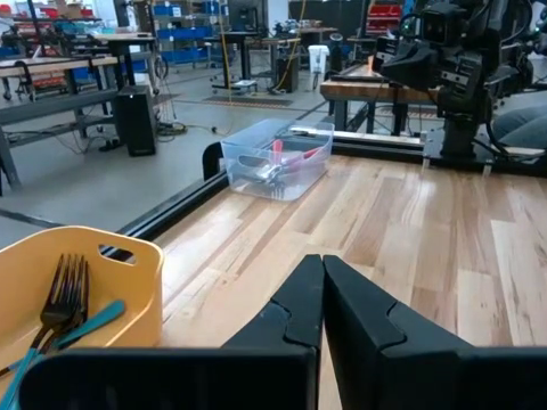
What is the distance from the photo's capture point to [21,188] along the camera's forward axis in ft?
9.610

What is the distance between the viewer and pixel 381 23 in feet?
10.078

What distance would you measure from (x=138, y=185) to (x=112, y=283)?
2758 millimetres

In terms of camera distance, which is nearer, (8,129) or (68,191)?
(68,191)

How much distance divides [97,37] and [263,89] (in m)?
2.661

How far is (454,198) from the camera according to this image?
0.566 m

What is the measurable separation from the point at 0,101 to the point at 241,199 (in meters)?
3.568

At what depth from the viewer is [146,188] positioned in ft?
9.412

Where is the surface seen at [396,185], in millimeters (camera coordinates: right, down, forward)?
(210, -34, 621)

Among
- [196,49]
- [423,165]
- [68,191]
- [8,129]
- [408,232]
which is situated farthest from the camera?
[196,49]

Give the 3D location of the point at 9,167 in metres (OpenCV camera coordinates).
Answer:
(-2.050, -0.288, 2.950)

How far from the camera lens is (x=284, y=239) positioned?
1.556ft

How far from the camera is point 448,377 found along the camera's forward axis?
39mm

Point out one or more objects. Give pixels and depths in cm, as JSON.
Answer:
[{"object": "forks", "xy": [63, 293], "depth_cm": 34.4}]

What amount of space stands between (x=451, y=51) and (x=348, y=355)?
56.5 centimetres

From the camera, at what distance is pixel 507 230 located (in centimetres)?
47.1

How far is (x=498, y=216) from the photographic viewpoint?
507 mm

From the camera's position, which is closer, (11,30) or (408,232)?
(408,232)
